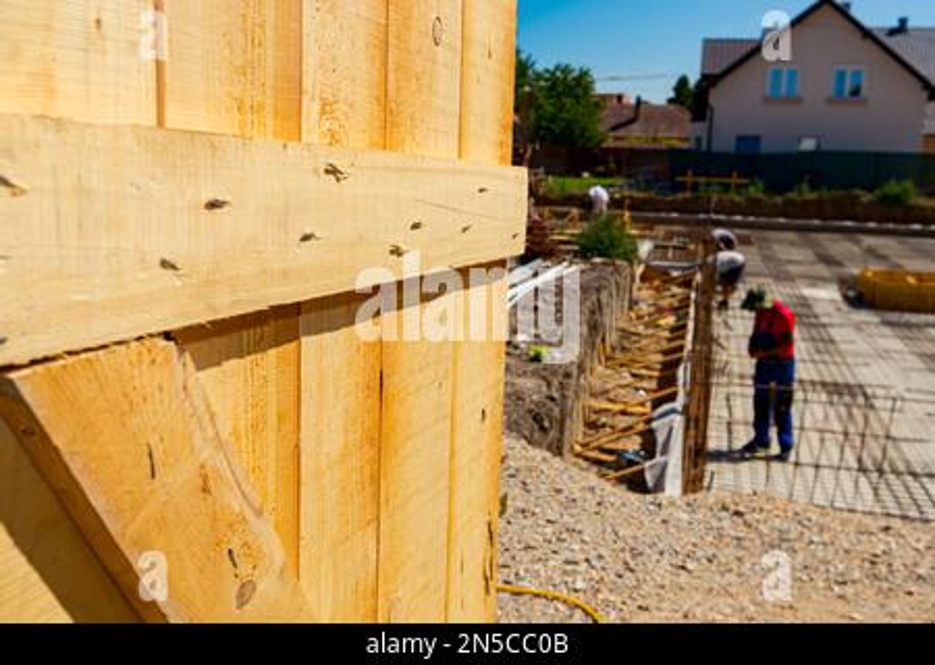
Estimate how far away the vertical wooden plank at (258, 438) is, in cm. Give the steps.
Opposite edges: (178, 332), (297, 571)
Actual size ~ 31.3 cm
Size in pixels = sqrt((297 - 178)**2 + (571 - 332)**2) = 267 px
Focal length ~ 910 px
Depth = focal length * actual size / size in pixels = 910 * 31.3 / 267 = 106.7 cm
